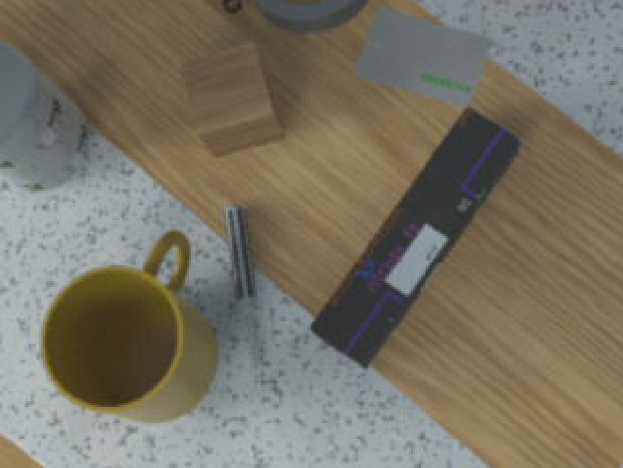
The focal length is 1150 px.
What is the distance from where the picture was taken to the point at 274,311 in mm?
789

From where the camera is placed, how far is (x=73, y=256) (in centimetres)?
81.9

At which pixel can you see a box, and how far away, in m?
(415, 236), 0.750 m

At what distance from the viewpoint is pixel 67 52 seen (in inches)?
33.72

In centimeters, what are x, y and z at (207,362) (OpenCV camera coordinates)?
(-6.9, 8.5, 75.7)

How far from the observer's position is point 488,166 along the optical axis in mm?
754

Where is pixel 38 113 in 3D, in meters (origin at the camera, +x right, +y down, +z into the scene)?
(-0.175, -0.077, 0.742)

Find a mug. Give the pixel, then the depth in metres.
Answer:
[130, 341], 0.795 metres

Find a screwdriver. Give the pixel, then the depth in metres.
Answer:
(242, 272), 0.784 metres

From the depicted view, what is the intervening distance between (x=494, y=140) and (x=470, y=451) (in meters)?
0.205

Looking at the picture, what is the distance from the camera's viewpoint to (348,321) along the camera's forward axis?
29.26 inches

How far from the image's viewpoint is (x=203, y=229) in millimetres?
810

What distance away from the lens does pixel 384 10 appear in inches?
32.56

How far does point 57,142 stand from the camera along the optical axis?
78.2 centimetres
